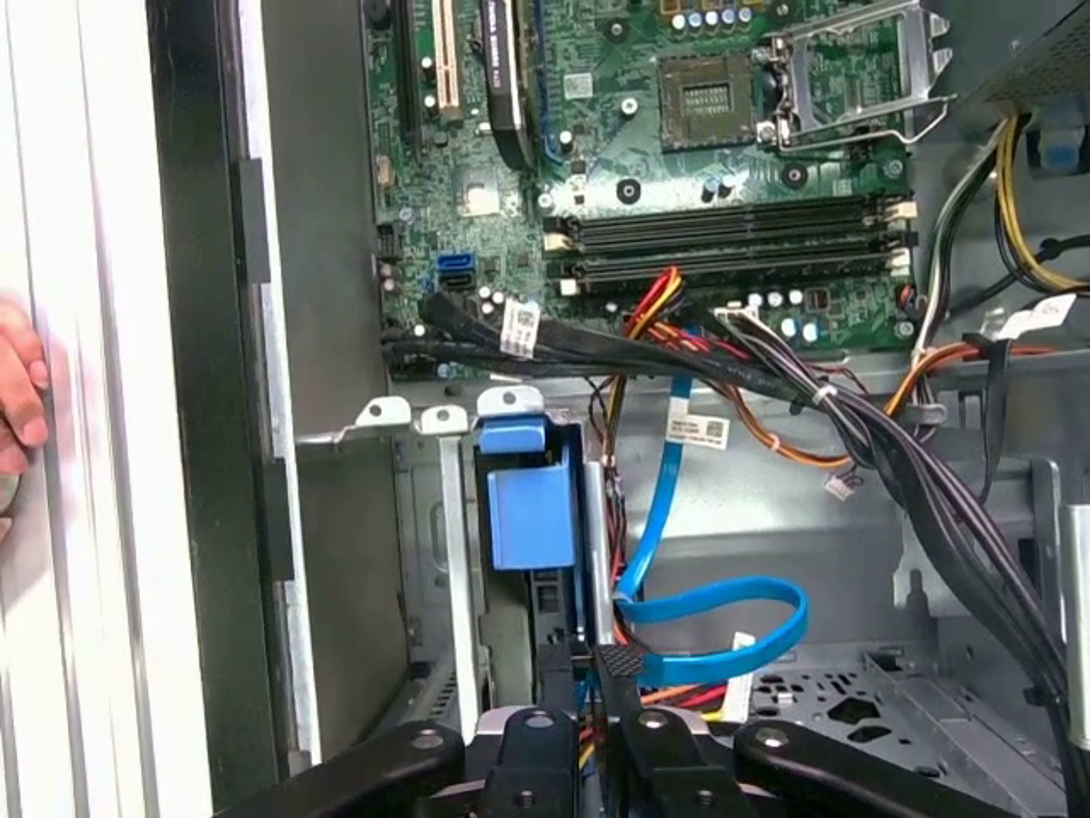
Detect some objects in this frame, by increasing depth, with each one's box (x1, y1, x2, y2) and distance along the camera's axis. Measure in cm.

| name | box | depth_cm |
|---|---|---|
| blue plastic latch | [479, 418, 577, 571] | 17.6 |
| black cable bundle | [426, 295, 1090, 816] | 20.3 |
| black RAM slot | [571, 244, 892, 298] | 28.9 |
| metal CPU socket bracket | [754, 0, 955, 153] | 30.0 |
| blue plastic latch | [1042, 145, 1081, 176] | 30.2 |
| black RAM slot | [562, 198, 887, 256] | 30.2 |
| black RAM slot | [392, 0, 422, 158] | 31.2 |
| green motherboard | [364, 0, 915, 353] | 31.3 |

